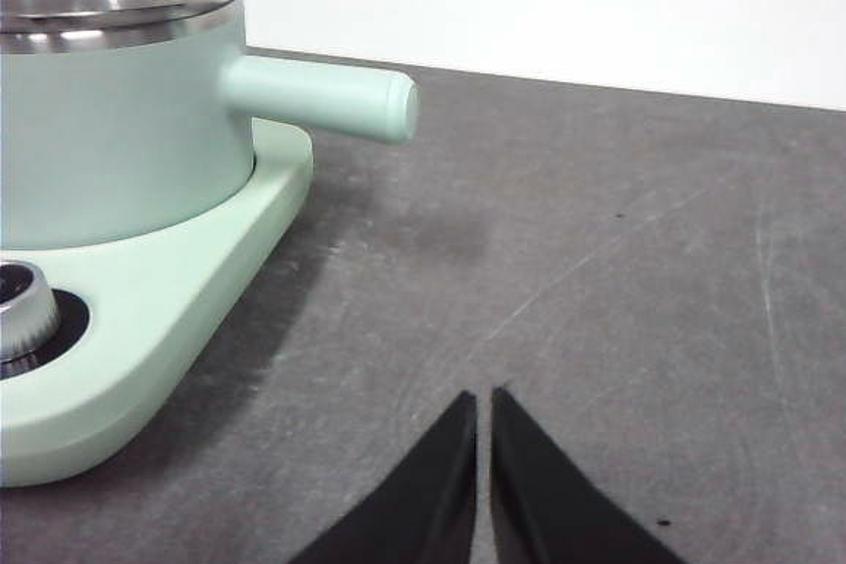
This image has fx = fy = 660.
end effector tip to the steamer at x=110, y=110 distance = 0.212 m
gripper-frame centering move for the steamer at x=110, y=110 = left 0.143 m, up 0.031 m
